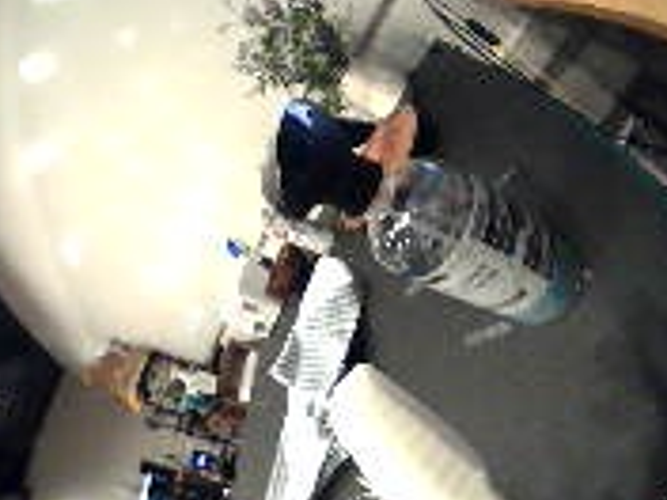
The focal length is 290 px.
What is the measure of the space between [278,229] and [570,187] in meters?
0.63

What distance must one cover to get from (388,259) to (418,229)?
2.8cm

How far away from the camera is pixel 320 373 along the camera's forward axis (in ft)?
1.31

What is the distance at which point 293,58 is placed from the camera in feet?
1.38

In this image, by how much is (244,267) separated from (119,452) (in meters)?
5.50

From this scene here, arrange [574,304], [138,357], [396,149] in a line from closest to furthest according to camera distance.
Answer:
[574,304], [396,149], [138,357]

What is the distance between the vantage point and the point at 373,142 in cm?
62.3

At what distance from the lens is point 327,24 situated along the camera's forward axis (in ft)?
1.62

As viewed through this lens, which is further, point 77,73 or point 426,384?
point 77,73

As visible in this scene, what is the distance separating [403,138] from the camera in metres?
0.47

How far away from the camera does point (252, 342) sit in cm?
188.7

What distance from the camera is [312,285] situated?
0.74 meters

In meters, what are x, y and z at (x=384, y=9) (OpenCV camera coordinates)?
(0.138, -0.608, 0.574)

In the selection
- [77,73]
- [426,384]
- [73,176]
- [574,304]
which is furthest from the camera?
[73,176]

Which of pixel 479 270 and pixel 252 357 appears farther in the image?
pixel 252 357

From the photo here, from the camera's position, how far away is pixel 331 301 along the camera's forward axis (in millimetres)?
466

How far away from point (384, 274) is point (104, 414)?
6324mm

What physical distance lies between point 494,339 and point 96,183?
1574 mm

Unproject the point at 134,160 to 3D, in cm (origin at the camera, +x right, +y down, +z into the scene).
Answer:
(-82.8, -36.1, 99.4)

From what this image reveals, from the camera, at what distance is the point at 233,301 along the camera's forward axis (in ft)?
3.13

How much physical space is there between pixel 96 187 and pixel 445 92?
1493 mm

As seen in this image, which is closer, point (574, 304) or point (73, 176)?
point (574, 304)

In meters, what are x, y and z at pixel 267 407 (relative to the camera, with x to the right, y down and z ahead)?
(-0.184, 0.452, 0.750)
